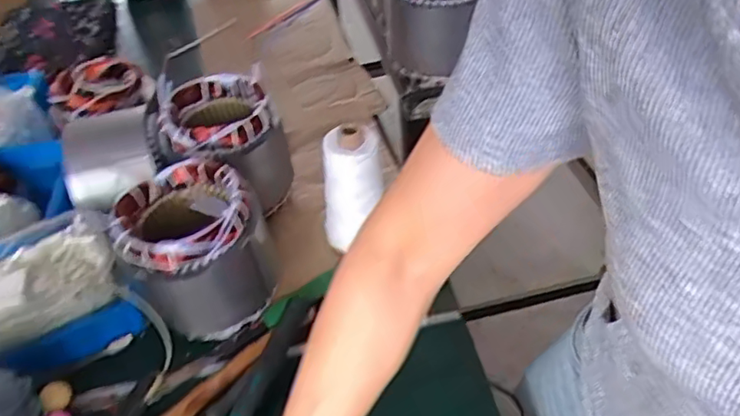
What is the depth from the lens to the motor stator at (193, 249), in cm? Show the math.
Edge pixels: (155, 176), (241, 328)
Physical size parallel to the image plane ≈ 20.1 cm
Size in pixels = √((241 − 155)² + (328 − 176)²) = 175 px
Focal length ≈ 580 px
Distance from the camera = focal length × physical size / size in pixels = 580 × 20.1 / 175 = 66.6 cm
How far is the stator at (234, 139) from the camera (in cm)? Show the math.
Edge pixels: (264, 90), (264, 215)
Physical size parallel to the image plane ≈ 17.2 cm
Size in pixels = 215 − 90 = 125 px
Distance from the camera = focal length × physical size / size in pixels = 580 × 17.2 / 125 = 79.8 cm
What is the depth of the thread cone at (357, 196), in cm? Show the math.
Edge pixels: (341, 125), (345, 252)
Physical size parallel to the image plane ≈ 15.9 cm
Size in pixels = √((345 − 341)² + (252 − 125)²) = 127 px
Distance from the camera = focal length × physical size / size in pixels = 580 × 15.9 / 127 = 72.6 cm
